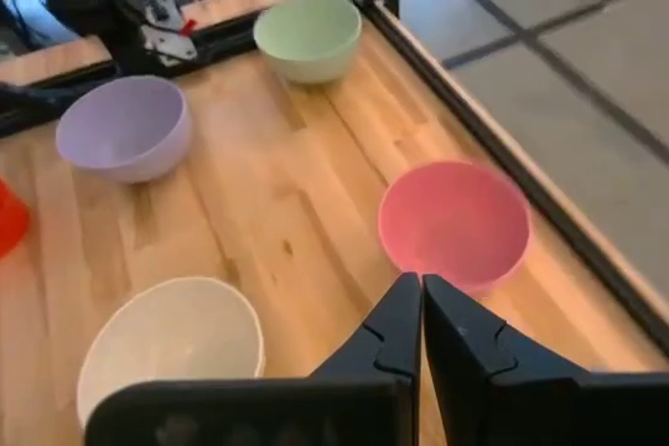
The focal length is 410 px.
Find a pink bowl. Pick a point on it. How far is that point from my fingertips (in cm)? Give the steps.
Where the fingertips would meet: at (429, 290), depth ≈ 10.9 cm
Pink bowl: at (455, 222), depth ≈ 45.6 cm
Forward = object depth − fingertip depth = 45.6 − 10.9 = 34.7 cm
Right of the fingertips ≈ 6.3 cm
Down from the fingertips ≈ -1.8 cm
Total distance = √(forward² + right² + down²) = √(34.7² + 6.3² + (-1.8)²) = 35.3 cm
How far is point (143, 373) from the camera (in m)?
0.372
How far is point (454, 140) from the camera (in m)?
0.541
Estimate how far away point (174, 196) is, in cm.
51.0
